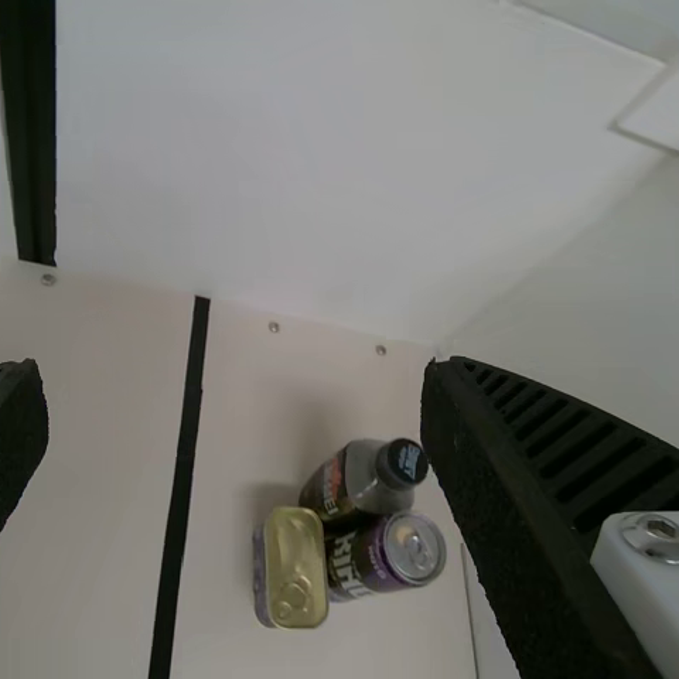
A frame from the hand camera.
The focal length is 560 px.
Which horizontal direction in the frame leads the purple can @ 393,555 to the gold-lidded tin @ 290,555?
left
Compared with 0.05 m, is the gold-lidded tin @ 290,555 narrower? Return a boolean.
false
To reach the black strip @ 26,21, which way would the gold-lidded tin @ 290,555 need to slide across the image, right or left?
left
So the gripper opens to 0.09 m. Is the purple can @ 393,555 narrow enough for it? Return a boolean.
true
Using the black strip @ 26,21 as the anchor, which vertical direction in the image is the purple can @ 393,555? Answer up or down.
down
quick one: in the image, would the black strip @ 26,21 go down or up to get to the gold-lidded tin @ 290,555?
down
